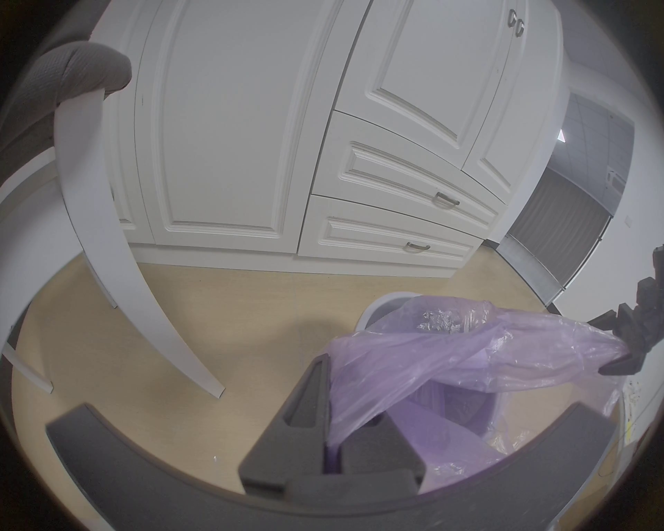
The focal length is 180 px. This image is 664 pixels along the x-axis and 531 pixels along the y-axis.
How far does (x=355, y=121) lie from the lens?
0.968ft

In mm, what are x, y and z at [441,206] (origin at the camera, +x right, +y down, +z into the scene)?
(342, -185, 489)

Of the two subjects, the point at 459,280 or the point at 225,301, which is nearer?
the point at 225,301

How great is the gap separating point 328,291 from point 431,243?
0.41 meters

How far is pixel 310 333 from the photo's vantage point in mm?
423

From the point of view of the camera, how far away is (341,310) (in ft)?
1.65

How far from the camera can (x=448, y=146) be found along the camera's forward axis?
0.36 m

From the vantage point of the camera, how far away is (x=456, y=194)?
1.527ft

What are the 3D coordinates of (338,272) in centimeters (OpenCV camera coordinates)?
(2.3, 2.2, 60.4)

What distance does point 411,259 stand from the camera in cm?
63.1

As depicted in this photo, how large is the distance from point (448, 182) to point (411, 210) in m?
0.14

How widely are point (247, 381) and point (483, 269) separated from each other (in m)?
1.59

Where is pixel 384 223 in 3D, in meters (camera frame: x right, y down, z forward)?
(0.148, -0.123, 0.491)

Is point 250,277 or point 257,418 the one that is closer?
point 257,418

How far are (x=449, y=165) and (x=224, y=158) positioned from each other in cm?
54.5

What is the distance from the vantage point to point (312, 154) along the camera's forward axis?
0.33 m

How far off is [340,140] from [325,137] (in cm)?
3.1

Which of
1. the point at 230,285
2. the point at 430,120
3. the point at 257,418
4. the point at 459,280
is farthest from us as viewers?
the point at 459,280

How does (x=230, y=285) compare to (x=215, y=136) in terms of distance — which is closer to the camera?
(x=215, y=136)

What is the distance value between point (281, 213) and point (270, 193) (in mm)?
55

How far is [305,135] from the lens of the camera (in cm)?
30.0

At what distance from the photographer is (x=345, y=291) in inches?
22.30

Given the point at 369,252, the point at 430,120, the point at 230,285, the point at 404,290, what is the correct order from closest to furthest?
the point at 430,120
the point at 230,285
the point at 369,252
the point at 404,290
